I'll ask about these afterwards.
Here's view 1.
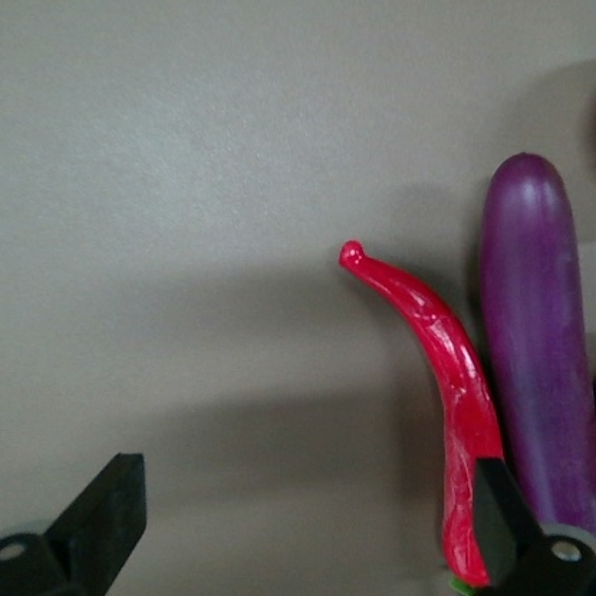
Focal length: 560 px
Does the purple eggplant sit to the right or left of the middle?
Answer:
Right.
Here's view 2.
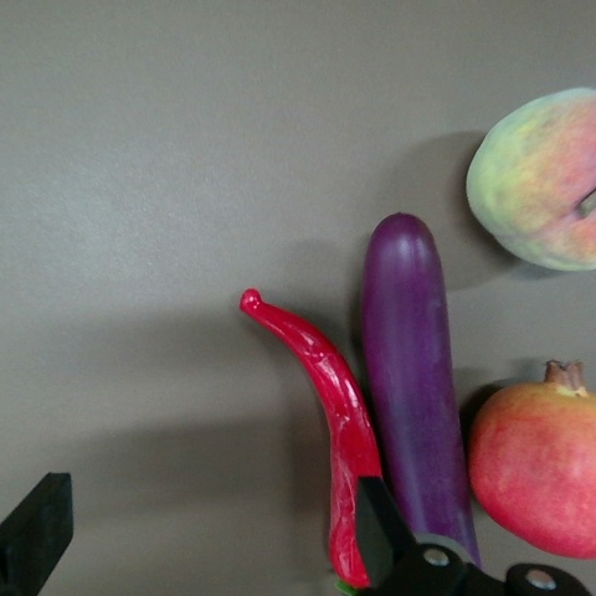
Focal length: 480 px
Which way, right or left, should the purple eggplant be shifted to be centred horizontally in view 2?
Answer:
Left.
